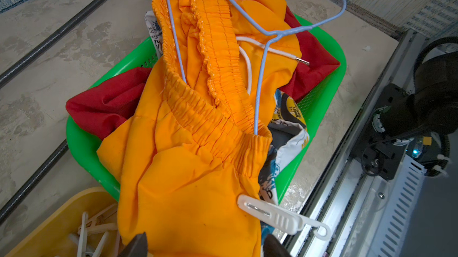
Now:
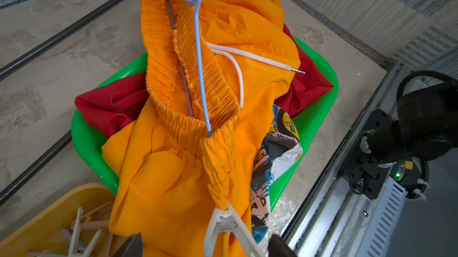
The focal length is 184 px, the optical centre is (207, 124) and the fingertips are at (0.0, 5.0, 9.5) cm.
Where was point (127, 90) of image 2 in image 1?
[119, 89]
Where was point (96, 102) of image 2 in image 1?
[88, 104]
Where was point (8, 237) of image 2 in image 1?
[15, 247]
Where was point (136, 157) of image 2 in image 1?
[139, 157]
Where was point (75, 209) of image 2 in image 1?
[80, 214]
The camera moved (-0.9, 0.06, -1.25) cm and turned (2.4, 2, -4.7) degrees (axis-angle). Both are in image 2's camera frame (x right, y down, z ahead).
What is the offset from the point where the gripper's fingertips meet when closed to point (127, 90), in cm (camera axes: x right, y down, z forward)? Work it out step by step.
Match in image 1: (119, 89)
Lens distortion: small
Without the rotation = (119, 89) rotated by (-2.4, -2, 4.7) degrees = (115, 89)
Shift in x = 115 - 127 = -12 px
Pixels from centre = 115 - 207 = -92 px
Depth = (focal length · move right - pixels from centre · move ahead) / shift = (184 · (-0.9) - (-92) · (-1.25)) / (-12) = (-165.6 - 115) / (-12) = -280.6 / (-12) = 23.4 cm
Right of the camera ≈ -10.1 cm
Down from the camera ≈ -4.0 cm
From the fingertips = (right, down, depth) - fingertips = (-10.1, -4.0, 23.4) - (0.0, 5.0, 9.5) = (-10.1, -9.0, 13.9) cm
Between the fingers? no
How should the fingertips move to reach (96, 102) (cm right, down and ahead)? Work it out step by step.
Match in image 1: (88, 104)
Lens distortion: small
Without the rotation = (88, 104) rotated by (-2.4, -2, 4.7) degrees = (81, 101)
Shift in x = 81 - 96 = -15 px
Pixels from centre = 81 - 207 = -126 px
Depth = (focal length · move right - pixels from centre · move ahead) / shift = (184 · (-0.9) - (-126) · (-1.25)) / (-15) = (-165.6 - 157.5) / (-15) = -323.1 / (-15) = 21.5 cm
Right of the camera = (x - centre x) · depth / focal length = (96 - 207) · 21.5 / 184 = -13.0 cm
Down from the camera = (y - centre y) · depth / focal length = (102 - 124) · 21.5 / 184 = -2.6 cm
From the fingertips = (right, down, depth) - fingertips = (-13.0, -2.6, 21.5) - (0.0, 5.0, 9.5) = (-13.0, -7.6, 12.0) cm
Between the fingers? no
